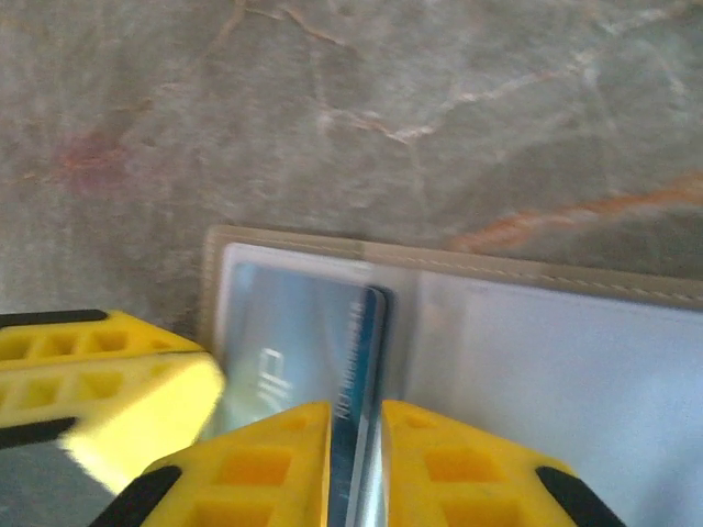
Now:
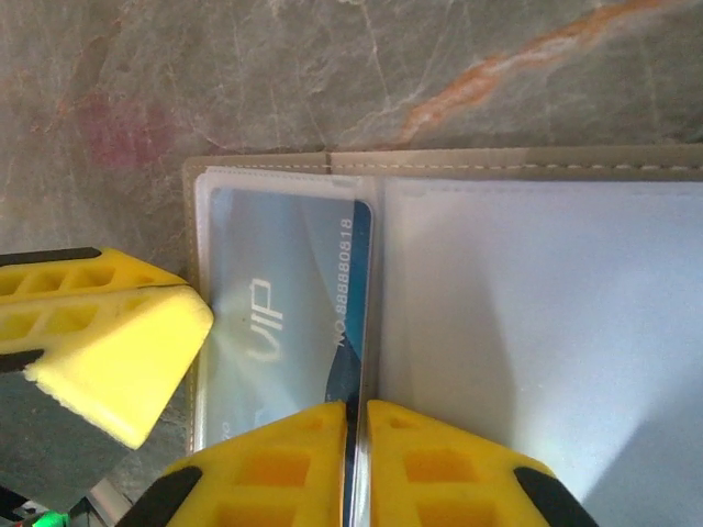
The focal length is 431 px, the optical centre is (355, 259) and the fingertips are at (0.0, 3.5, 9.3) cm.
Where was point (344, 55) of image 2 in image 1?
[390, 182]
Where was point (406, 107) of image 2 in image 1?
[446, 236]
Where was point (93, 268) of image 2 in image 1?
[105, 332]
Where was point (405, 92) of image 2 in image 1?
[446, 224]
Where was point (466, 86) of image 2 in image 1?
[502, 230]
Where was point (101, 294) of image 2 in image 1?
[122, 360]
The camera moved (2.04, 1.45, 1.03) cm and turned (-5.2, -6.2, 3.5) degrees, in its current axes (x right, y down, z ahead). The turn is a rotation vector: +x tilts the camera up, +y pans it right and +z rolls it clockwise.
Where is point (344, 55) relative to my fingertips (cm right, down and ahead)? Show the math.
Same point in image 1: (390, 182)
Lens distortion: small
With the camera's turn undone = (390, 182) rotated by (5.2, 6.2, -3.5) degrees = (433, 136)
Shift in x = 433 - 344 = 89 px
Pixels from centre = 433 - 355 = 78 px
Depth = (focal length × move right - pixels from centre × move ahead) / shift = (431 × 2.04 - 78 × 1.03) / 89 = (879.24 - 80.34) / 89 = 798.9 / 89 = 9.0 cm
Right of the camera = (x - centre x) × depth / focal length = (344 - 355) × 9.0 / 431 = -0.2 cm
Down from the camera = (y - centre y) × depth / focal length = (55 - 259) × 9.0 / 431 = -4.3 cm
Offset = (right, down, depth) - fingertips = (-0.2, -4.3, 9.0) - (0.0, 3.5, 9.3) = (-0.2, -7.8, -0.3) cm
Between the fingers? no
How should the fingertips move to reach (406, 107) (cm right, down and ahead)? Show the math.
Same point in image 1: (446, 236)
Lens distortion: small
With the camera's turn undone = (446, 236) rotated by (5.2, 6.2, -3.5) degrees = (494, 188)
Shift in x = 494 - 406 = 88 px
Pixels from centre = 494 - 355 = 139 px
Depth = (focal length × move right - pixels from centre × move ahead) / shift = (431 × 2.04 - 139 × 1.03) / 88 = (879.24 - 143.17) / 88 = 736.07 / 88 = 8.4 cm
Right of the camera = (x - centre x) × depth / focal length = (406 - 355) × 8.4 / 431 = 1.0 cm
Down from the camera = (y - centre y) × depth / focal length = (107 - 259) × 8.4 / 431 = -3.0 cm
Offset = (right, down, depth) - fingertips = (1.0, -3.0, 8.4) - (0.0, 3.5, 9.3) = (1.0, -6.5, -0.9) cm
Between the fingers? no
